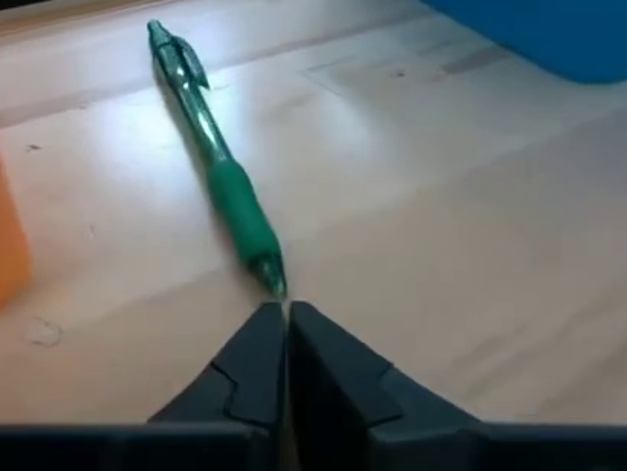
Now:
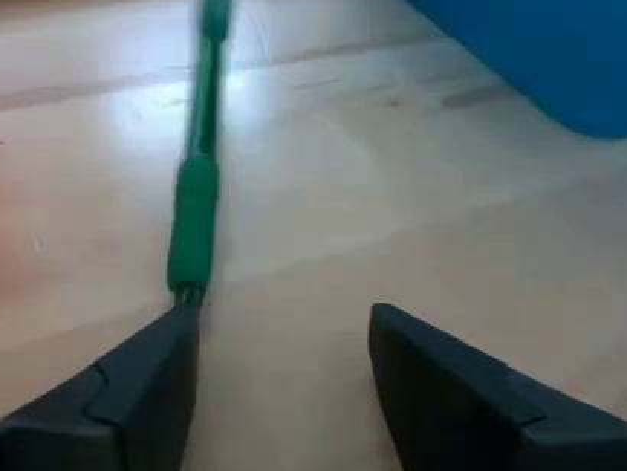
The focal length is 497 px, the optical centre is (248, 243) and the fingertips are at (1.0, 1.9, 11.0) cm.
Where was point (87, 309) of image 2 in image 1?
[143, 284]
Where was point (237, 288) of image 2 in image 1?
[287, 250]
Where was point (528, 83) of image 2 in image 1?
[518, 44]
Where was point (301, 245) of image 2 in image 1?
[336, 208]
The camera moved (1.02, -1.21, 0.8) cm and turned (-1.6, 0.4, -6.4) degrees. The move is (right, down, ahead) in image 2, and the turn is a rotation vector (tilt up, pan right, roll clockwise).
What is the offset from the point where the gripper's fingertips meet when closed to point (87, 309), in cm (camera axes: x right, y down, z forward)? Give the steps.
In image 1: (143, 284)
Lens distortion: small
Corrected for the turn = (143, 284) rotated by (1.6, -0.4, 6.4) degrees = (136, 258)
Disparity in y = 258 - 309 = -51 px
Pixels from centre = 258 - 243 = 15 px
Depth = (focal length × move down - pixels from centre × move ahead) / disparity = (497 × (-1.21) - 15 × 0.8) / (-51) = (-601.37 - 12) / (-51) = -613.37 / (-51) = 12.0 cm
Right of the camera = (x - centre x) × depth / focal length = (87 - 248) × 12.0 / 497 = -3.9 cm
Down from the camera = (y - centre y) × depth / focal length = (309 - 243) × 12.0 / 497 = 1.6 cm
Offset = (right, down, depth) - fingertips = (-3.9, 1.6, 12.0) - (1.0, 1.9, 11.0) = (-4.9, -0.3, 1.0) cm
Between the fingers? maybe
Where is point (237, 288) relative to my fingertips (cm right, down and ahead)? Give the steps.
In image 1: (287, 250)
Lens distortion: small
Corrected for the turn = (287, 250) rotated by (1.6, -0.4, 6.4) degrees = (283, 240)
Disparity in y = 240 - 288 = -48 px
Pixels from centre = 240 - 243 = -3 px
Depth = (focal length × move down - pixels from centre × move ahead) / disparity = (497 × (-1.21) - (-3) × 0.8) / (-48) = (-601.37 - (-2.4)) / (-48) = -598.97 / (-48) = 12.5 cm
Right of the camera = (x - centre x) × depth / focal length = (237 - 248) × 12.5 / 497 = -0.3 cm
Down from the camera = (y - centre y) × depth / focal length = (288 - 243) × 12.5 / 497 = 1.1 cm
Offset = (right, down, depth) - fingertips = (-0.3, 1.1, 12.5) - (1.0, 1.9, 11.0) = (-1.3, -0.8, 1.5) cm
Between the fingers? no
